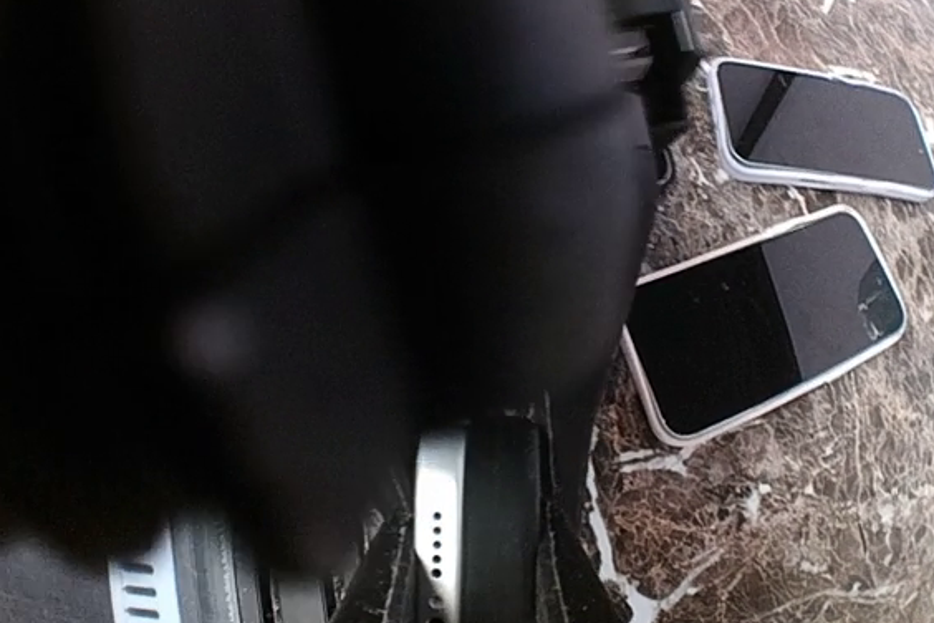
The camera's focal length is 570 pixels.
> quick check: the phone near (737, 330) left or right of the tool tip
Right.
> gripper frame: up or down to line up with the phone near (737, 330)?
Down.
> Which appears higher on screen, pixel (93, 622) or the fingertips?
The fingertips.
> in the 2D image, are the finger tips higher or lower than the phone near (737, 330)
Lower.
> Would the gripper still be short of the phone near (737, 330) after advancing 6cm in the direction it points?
Yes.
